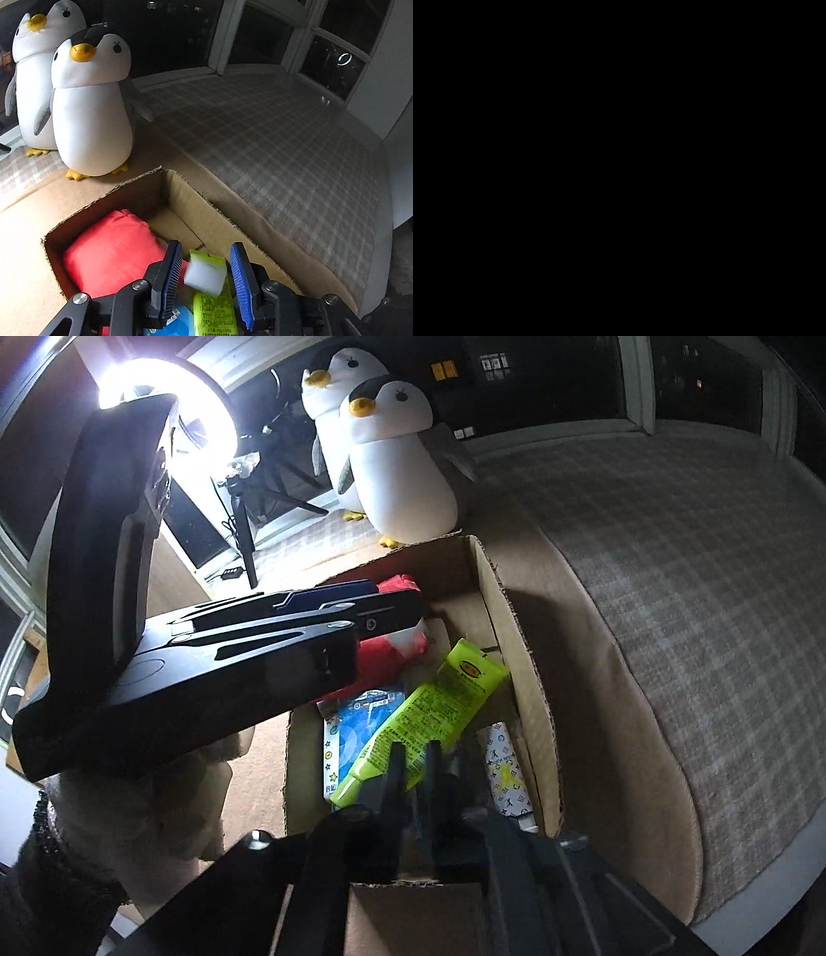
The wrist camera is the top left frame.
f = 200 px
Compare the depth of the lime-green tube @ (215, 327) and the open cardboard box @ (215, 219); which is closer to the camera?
the lime-green tube
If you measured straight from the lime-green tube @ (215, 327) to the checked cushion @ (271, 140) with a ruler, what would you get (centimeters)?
41.3 centimetres
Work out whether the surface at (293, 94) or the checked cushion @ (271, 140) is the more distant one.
the surface at (293, 94)
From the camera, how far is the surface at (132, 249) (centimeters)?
16.0 centimetres
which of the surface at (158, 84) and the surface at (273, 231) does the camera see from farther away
the surface at (158, 84)
